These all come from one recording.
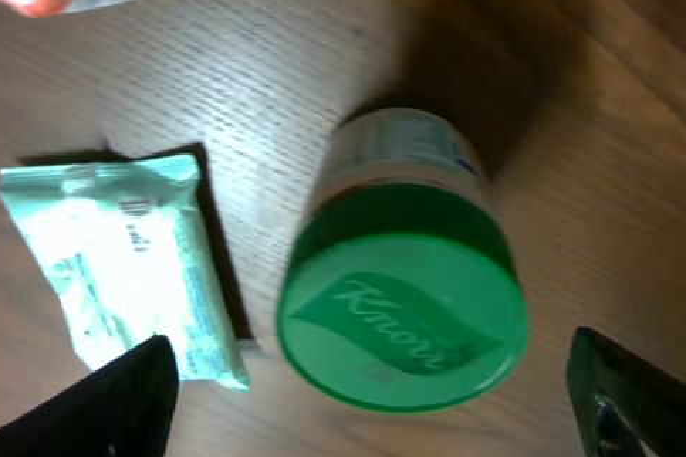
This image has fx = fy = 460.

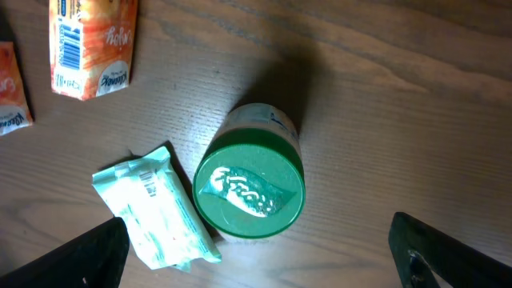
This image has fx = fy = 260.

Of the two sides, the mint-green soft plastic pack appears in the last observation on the left.
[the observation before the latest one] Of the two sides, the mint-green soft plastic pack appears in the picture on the left.
